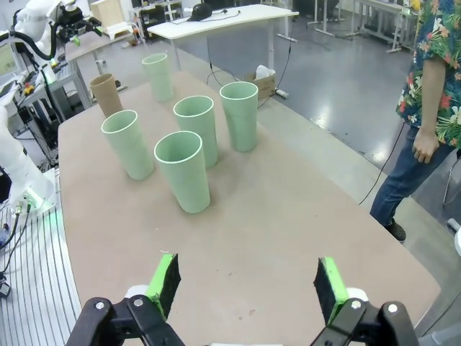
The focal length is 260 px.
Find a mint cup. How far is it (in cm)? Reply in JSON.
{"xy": [178, 153], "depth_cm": 50.5}
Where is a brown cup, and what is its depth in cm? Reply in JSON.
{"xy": [103, 86], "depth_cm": 73.0}
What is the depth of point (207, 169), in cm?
63.7
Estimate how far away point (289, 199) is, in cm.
54.6
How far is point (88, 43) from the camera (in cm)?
202.5
